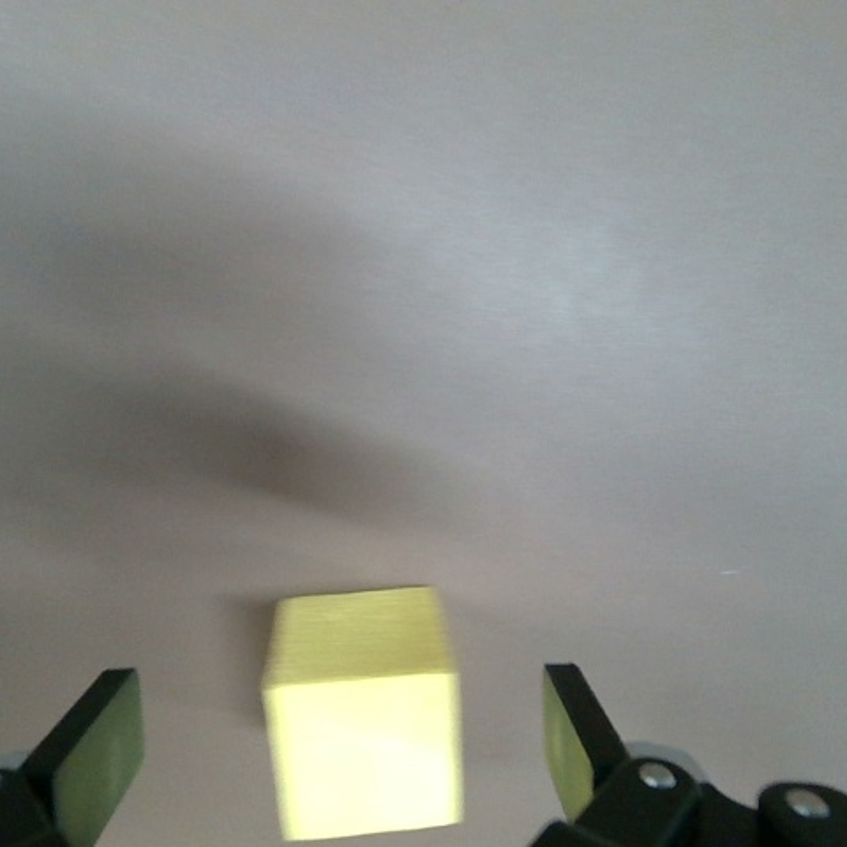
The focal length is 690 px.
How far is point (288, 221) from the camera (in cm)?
23.6
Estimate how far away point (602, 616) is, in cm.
28.1
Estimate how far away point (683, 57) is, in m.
0.228
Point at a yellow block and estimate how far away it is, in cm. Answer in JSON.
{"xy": [359, 680], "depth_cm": 22.9}
